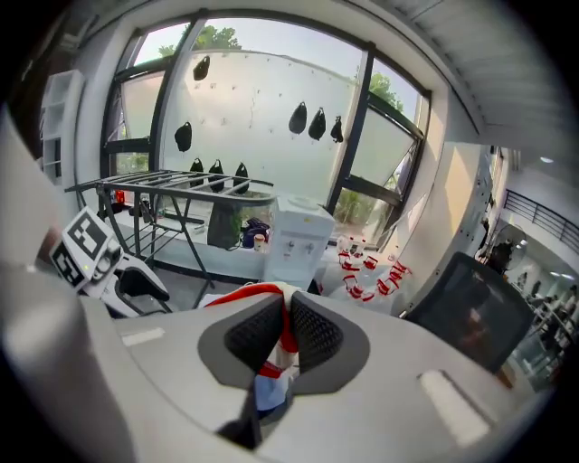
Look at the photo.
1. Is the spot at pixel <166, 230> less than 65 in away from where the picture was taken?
yes
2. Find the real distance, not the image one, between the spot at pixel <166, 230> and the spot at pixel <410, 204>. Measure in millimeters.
My estimate is 2234 mm.
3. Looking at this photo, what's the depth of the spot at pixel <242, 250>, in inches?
Somewhere near 40.2 in.
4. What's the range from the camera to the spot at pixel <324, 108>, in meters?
0.931 m.
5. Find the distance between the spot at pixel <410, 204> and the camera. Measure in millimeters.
The spot at pixel <410, 204> sits about 1214 mm away.
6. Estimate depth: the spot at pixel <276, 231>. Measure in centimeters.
Roughly 67.6 cm.
